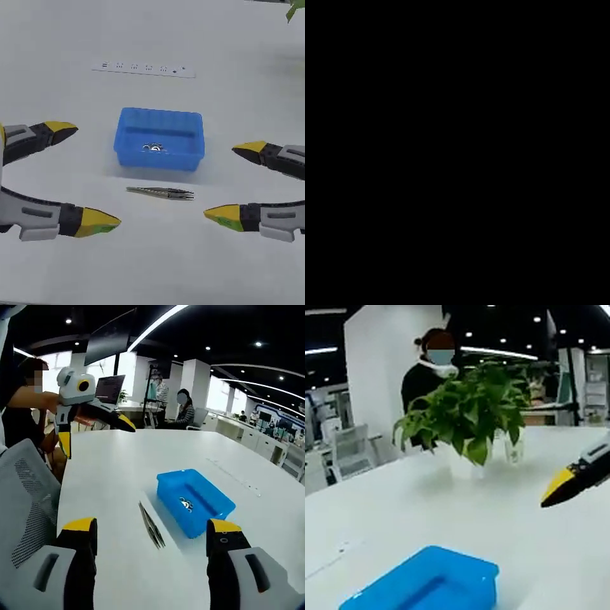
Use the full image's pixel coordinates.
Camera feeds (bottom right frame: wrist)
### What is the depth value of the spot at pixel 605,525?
0.452 m

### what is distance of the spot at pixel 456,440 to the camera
0.735 m

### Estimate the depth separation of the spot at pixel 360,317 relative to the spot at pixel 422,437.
2.524 m

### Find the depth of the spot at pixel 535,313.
4.426 m

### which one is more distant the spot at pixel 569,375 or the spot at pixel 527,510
the spot at pixel 569,375

